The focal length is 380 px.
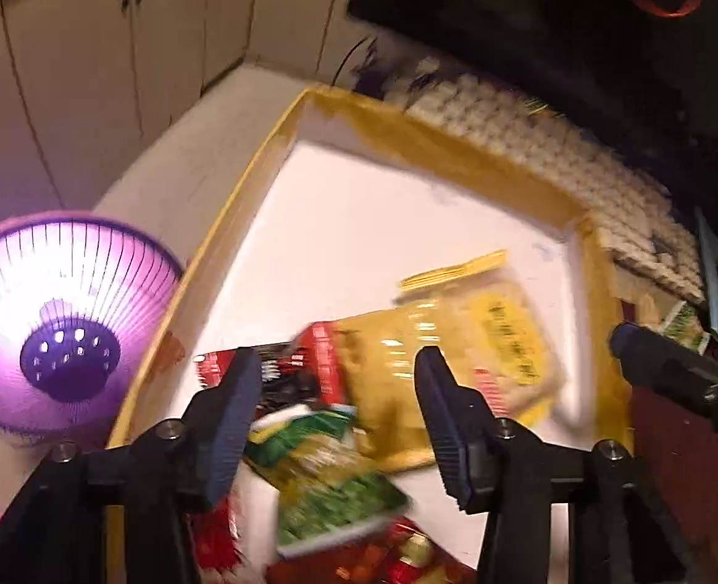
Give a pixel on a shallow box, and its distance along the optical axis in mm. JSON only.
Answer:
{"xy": [418, 143], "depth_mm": 240}

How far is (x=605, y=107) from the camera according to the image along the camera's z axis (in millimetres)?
299

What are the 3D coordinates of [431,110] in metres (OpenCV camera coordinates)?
(0.058, -0.140, 0.270)

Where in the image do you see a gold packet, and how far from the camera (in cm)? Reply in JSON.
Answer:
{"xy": [387, 384], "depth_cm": 15.5}

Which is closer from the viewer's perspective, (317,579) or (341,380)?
(317,579)

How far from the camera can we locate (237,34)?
4.020 feet

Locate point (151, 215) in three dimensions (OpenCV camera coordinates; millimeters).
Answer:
(-612, -215, 991)

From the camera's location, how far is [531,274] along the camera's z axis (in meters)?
0.25

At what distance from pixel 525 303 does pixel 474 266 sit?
0.124 feet

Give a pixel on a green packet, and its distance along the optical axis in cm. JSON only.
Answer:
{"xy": [325, 476], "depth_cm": 12.5}

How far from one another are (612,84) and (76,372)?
73.2cm

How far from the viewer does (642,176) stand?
1.117ft

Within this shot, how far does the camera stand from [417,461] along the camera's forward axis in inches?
6.00

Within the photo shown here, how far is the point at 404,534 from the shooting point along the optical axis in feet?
0.46

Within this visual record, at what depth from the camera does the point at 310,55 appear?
4.586 feet

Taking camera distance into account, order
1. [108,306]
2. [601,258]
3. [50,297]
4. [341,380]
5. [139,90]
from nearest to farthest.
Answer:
[341,380] → [601,258] → [50,297] → [108,306] → [139,90]

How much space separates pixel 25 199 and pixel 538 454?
1016 millimetres

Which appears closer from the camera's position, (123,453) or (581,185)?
(123,453)

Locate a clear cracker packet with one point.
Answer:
(504, 328)

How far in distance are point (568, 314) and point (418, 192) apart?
138 millimetres

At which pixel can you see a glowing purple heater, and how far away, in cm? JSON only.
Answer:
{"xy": [54, 322], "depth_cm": 36.9}

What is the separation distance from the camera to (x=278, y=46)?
1.38 metres
